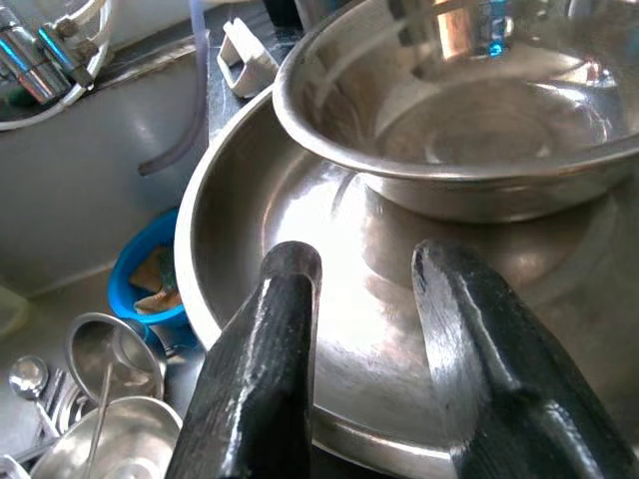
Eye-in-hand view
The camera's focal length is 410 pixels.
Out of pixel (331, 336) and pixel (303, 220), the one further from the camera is pixel (303, 220).
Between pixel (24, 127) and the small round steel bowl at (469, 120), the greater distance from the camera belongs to pixel (24, 127).
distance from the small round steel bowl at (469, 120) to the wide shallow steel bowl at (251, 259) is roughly 11 centimetres
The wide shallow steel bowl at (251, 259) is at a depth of 15 centimetres.
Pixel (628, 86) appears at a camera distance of 14 centimetres.
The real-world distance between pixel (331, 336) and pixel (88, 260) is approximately 51 centimetres.
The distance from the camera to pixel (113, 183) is 46 centimetres.
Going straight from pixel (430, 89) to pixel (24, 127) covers 41 centimetres.
